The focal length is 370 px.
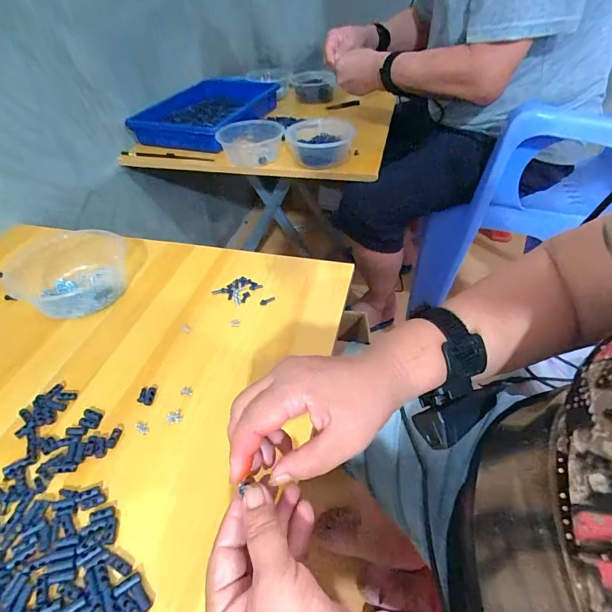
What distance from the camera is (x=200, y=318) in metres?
0.450

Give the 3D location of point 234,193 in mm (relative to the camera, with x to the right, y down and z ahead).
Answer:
(-220, -346, 1141)

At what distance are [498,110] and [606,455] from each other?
0.633 meters

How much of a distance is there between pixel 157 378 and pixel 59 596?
0.603 ft

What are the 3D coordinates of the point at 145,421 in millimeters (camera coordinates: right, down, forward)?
(-156, 112, 358)

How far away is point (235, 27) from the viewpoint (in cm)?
97.3

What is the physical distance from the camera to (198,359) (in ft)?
1.331

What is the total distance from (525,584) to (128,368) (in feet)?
1.234

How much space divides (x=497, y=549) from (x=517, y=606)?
2.6 centimetres

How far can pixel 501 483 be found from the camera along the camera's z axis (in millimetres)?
237

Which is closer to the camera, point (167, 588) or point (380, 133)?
point (167, 588)

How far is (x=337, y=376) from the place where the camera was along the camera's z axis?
0.785 feet

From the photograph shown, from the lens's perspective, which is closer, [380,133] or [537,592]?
[537,592]

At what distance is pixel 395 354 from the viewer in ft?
0.870

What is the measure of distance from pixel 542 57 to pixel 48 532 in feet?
2.829

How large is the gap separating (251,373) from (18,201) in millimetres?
511

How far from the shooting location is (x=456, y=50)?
559mm

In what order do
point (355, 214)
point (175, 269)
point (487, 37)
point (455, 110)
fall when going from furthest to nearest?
point (355, 214)
point (455, 110)
point (487, 37)
point (175, 269)

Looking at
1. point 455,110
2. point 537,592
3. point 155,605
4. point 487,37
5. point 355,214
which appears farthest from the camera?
point 355,214

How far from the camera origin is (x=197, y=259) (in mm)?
526

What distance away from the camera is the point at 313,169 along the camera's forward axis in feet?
2.329

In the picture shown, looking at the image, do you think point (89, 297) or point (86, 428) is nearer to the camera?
point (86, 428)

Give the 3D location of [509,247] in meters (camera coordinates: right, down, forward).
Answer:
(0.673, -0.194, 1.223)
